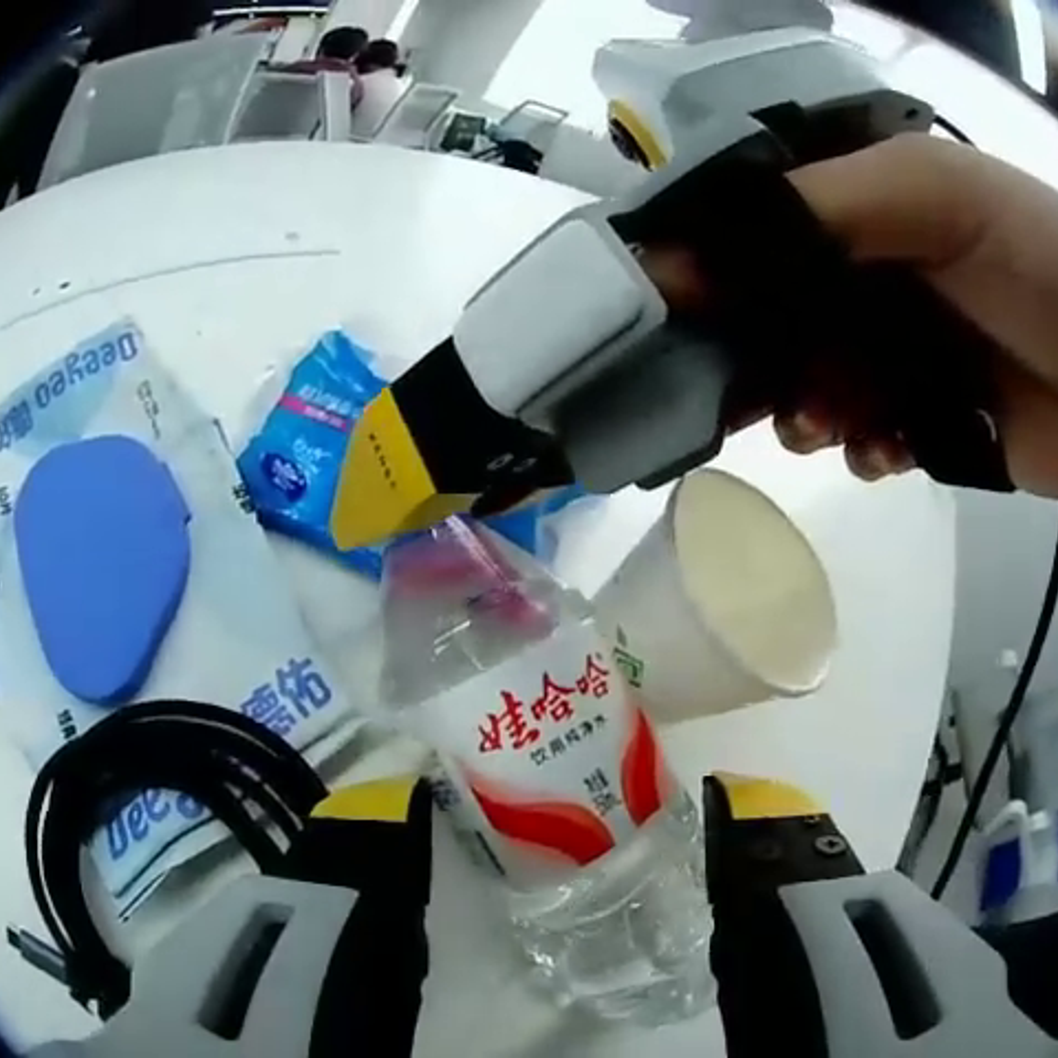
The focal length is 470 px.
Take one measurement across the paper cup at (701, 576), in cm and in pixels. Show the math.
Physical size ≈ 5.2 cm
Edge pixels: (667, 508), (763, 700)
Size in pixels = √((763 - 667)² + (700 - 508)²) = 215 px
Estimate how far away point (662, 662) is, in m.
0.111
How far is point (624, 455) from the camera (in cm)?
8.3
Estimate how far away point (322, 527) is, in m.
0.144
